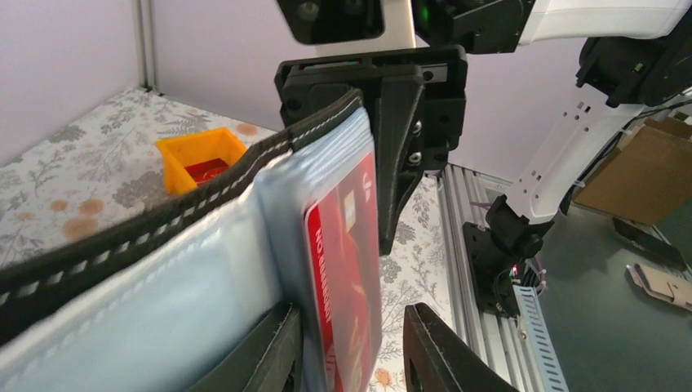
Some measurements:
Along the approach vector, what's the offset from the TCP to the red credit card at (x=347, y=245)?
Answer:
0.012 m
